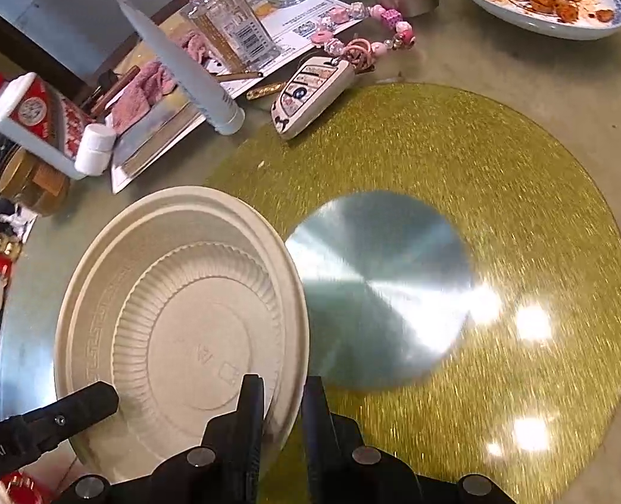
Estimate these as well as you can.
Q: I need to know which of the gold glitter turntable mat near (x=508, y=180) and the spot at pixel (x=22, y=30) is farther from the camera. Answer in a sentence.
A: Of the gold glitter turntable mat near (x=508, y=180) and the spot at pixel (x=22, y=30), the more remote from the camera is the spot at pixel (x=22, y=30).
Q: depth from camera for the spot at pixel (x=484, y=61)
Measure in m. No need to be exact. Answer in a sentence.
A: The depth at the spot at pixel (x=484, y=61) is 0.26 meters.
Q: Looking at this photo, what's the depth of the spot at pixel (x=59, y=142), in m? No need to be exact. Answer in a sentence.
A: In camera coordinates, the spot at pixel (x=59, y=142) has a depth of 0.33 meters.
Q: How much extra distance from the camera does the spot at pixel (x=202, y=109) have compared with the spot at pixel (x=217, y=254), in m? No need to be exact. Answer in a sentence.
A: Along the optical axis, the spot at pixel (x=202, y=109) is offset behind the spot at pixel (x=217, y=254) by 0.09 meters.
Q: How far is the spot at pixel (x=497, y=168) from where the picture was taken, in m? No need to be exact. Answer in a sentence.
A: The spot at pixel (x=497, y=168) has a depth from the camera of 0.21 meters.
